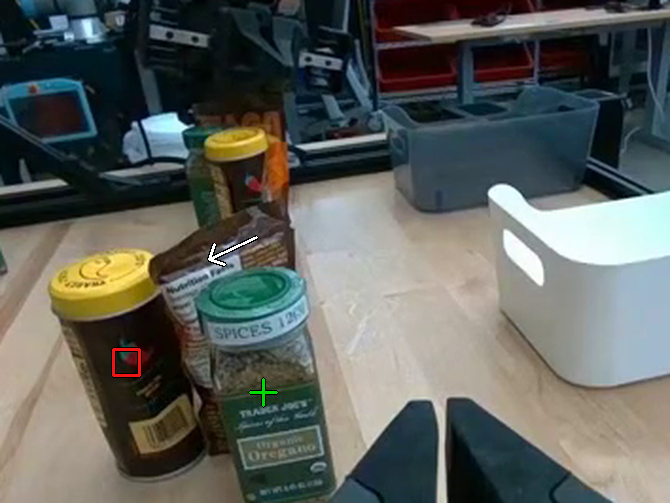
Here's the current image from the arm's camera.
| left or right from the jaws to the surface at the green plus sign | left |
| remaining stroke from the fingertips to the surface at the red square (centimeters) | 15.3 |
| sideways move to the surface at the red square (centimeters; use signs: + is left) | 12.4 |
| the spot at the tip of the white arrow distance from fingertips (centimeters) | 18.9 |
